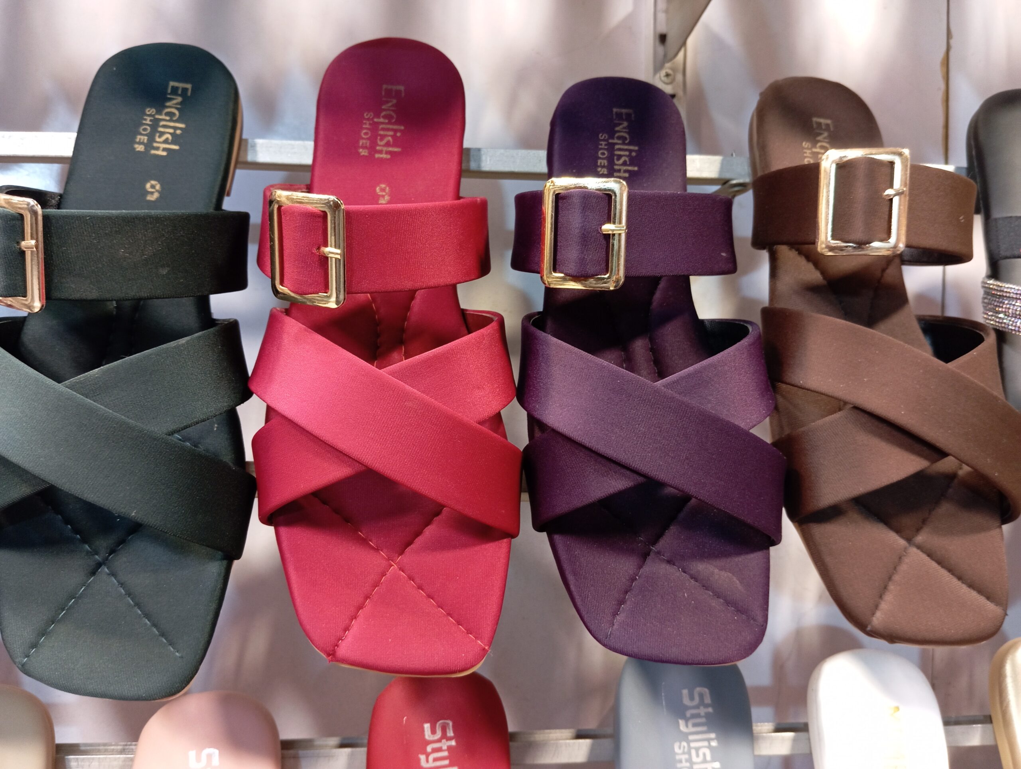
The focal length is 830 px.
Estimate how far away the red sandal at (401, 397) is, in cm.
32.4
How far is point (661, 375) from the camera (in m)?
0.333
